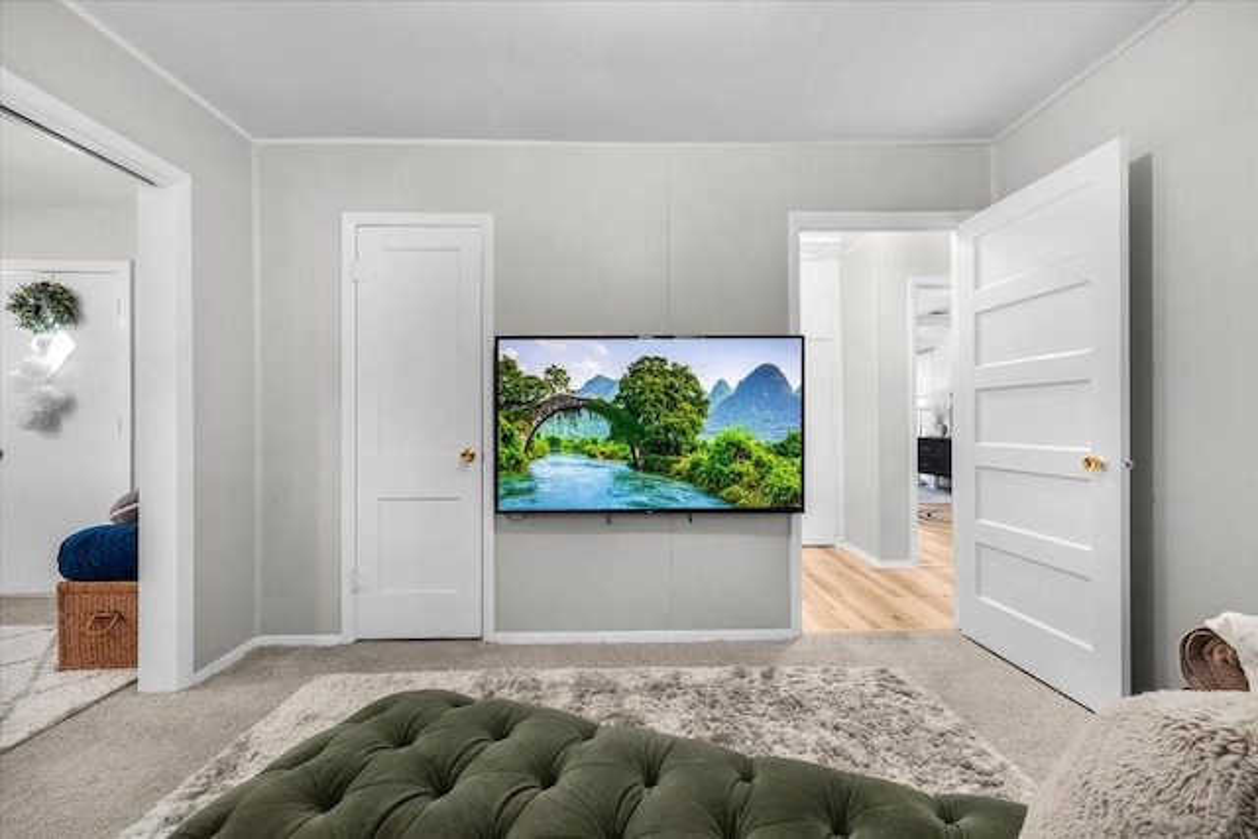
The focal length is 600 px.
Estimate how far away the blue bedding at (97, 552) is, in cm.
279.3
